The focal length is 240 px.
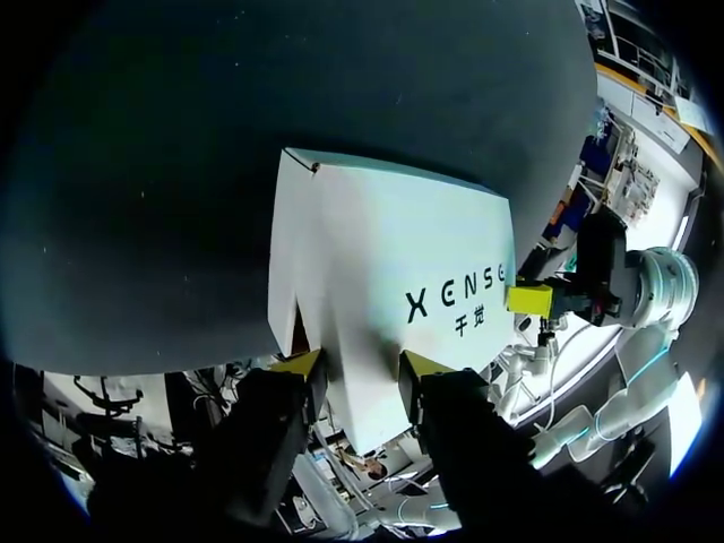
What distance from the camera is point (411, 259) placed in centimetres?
11.2

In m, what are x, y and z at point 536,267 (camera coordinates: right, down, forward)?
(0.870, 0.010, 0.975)

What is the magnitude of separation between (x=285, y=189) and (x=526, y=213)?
0.416m

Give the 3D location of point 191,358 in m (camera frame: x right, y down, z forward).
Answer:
(-0.161, 0.087, 0.168)

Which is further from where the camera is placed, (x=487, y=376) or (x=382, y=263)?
(x=487, y=376)

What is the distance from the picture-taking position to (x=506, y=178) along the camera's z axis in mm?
244

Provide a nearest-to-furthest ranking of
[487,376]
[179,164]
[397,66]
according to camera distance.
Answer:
[179,164] < [397,66] < [487,376]

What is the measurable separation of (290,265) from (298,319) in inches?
1.18

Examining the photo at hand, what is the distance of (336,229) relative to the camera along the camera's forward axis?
0.091 m

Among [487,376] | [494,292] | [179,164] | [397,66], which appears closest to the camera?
[179,164]

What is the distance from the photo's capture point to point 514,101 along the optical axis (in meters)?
0.167

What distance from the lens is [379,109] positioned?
12.4 cm

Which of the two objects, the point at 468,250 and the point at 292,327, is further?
the point at 468,250

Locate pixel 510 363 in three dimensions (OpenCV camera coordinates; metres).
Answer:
(0.890, 0.595, 1.161)

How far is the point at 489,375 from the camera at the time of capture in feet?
4.922

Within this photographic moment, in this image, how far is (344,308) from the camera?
3.66 inches

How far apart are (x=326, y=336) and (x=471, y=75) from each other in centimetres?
21.0

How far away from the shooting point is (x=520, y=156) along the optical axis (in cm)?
23.4

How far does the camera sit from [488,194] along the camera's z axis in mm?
163

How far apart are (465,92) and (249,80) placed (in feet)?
0.513

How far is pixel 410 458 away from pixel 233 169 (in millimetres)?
6531

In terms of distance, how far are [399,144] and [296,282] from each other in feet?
0.376

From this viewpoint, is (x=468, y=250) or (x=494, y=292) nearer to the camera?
(x=468, y=250)
